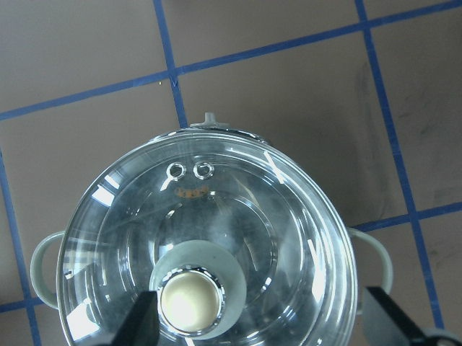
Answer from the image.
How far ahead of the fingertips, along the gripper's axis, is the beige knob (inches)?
1.8 in.
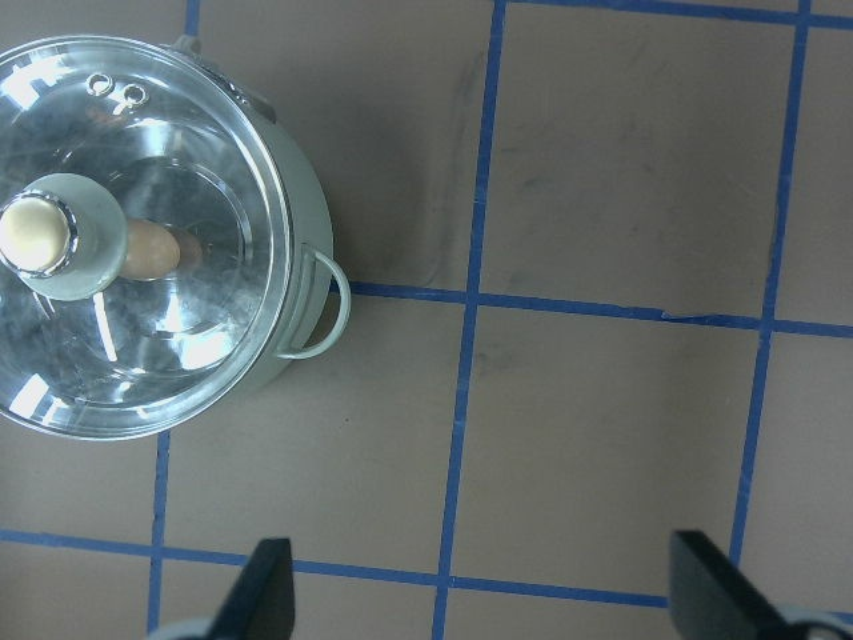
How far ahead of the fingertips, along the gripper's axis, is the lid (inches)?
10.3 in.
